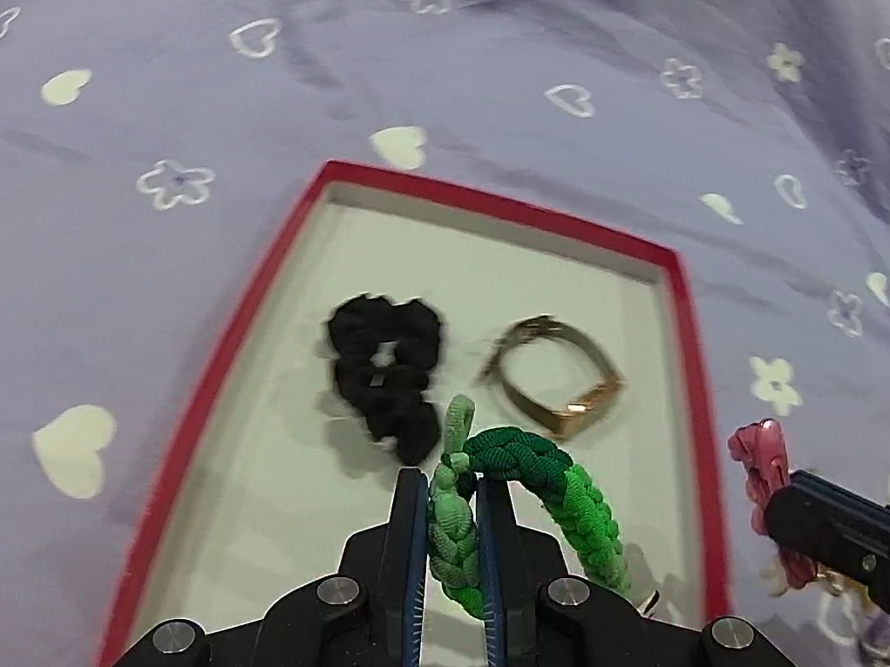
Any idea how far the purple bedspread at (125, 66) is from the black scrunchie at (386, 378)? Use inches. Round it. ~12 inches.
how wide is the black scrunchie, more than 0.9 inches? Yes.
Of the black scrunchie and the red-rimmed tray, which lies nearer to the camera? The black scrunchie.
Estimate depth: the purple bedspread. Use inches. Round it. ~11 inches.
